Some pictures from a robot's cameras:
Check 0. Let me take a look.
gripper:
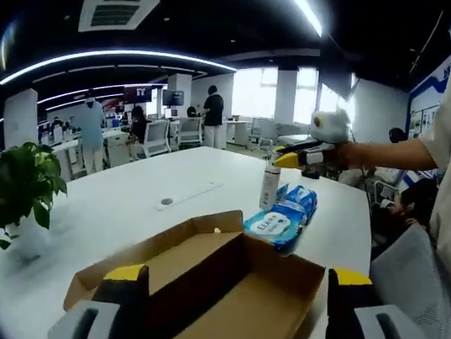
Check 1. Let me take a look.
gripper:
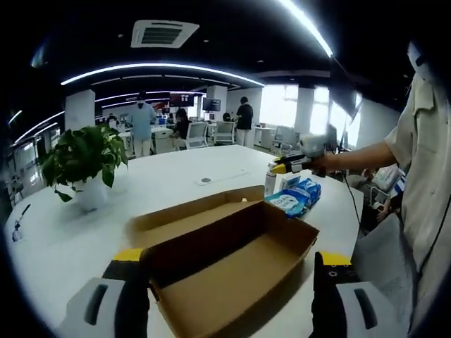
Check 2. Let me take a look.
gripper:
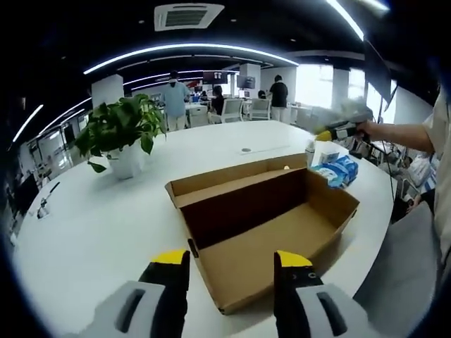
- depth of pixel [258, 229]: 0.3 m
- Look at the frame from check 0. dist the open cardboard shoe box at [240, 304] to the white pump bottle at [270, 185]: 0.2 m
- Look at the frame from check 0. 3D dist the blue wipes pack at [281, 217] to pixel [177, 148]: 3.1 m
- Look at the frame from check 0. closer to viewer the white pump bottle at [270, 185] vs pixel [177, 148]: The white pump bottle at [270, 185]
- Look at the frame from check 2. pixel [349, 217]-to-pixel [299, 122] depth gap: 3.8 m
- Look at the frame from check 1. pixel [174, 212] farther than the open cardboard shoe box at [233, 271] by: 0.1 m
